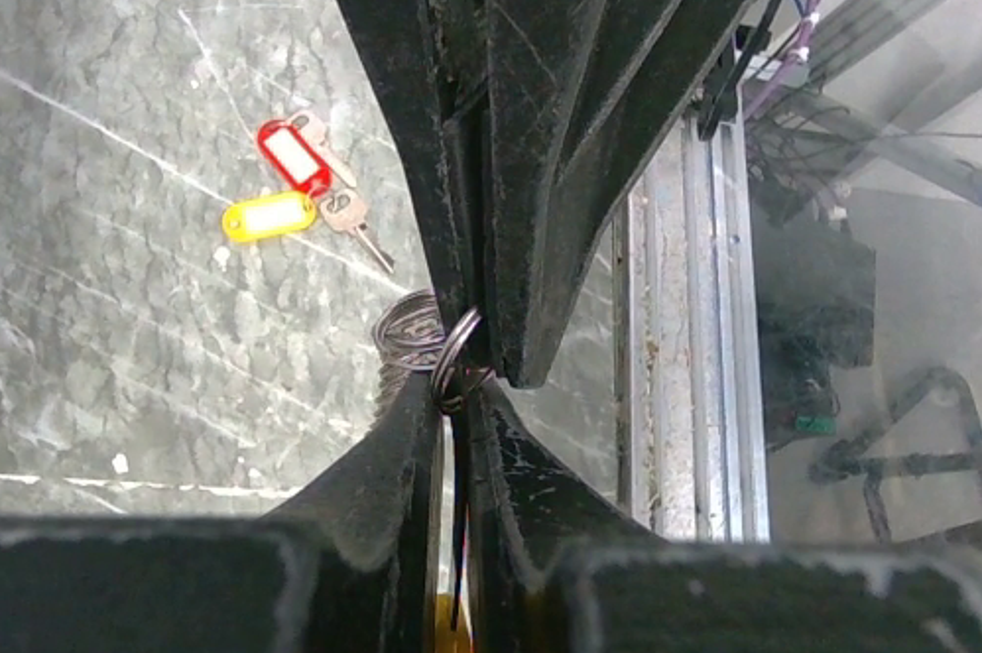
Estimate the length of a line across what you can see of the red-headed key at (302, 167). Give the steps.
Actual size: about 4.8 cm
Edge pixels: (266, 125), (323, 192)
Size in pixels = sqrt((323 - 266)^2 + (192 - 125)^2) = 88 px
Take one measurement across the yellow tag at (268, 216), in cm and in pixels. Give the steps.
Actual size: about 4.8 cm
Edge pixels: (222, 226), (315, 207)
Size in pixels = sqrt((315 - 222)^2 + (226 - 207)^2) = 95 px
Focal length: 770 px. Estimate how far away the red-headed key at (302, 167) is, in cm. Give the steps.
Distance from the camera = focal length * actual size / size in pixels = 770 * 4.8 / 88 = 42.0 cm
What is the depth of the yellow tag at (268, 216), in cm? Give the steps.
Distance from the camera = focal length * actual size / size in pixels = 770 * 4.8 / 95 = 38.9 cm
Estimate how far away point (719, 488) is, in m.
0.442
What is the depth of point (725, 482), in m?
0.445
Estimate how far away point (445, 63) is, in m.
0.095
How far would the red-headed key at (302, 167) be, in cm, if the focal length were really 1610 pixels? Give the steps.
Distance from the camera = focal length * actual size / size in pixels = 1610 * 4.8 / 88 = 87.8 cm
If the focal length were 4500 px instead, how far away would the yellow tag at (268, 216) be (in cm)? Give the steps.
Distance from the camera = focal length * actual size / size in pixels = 4500 * 4.8 / 95 = 227.4 cm
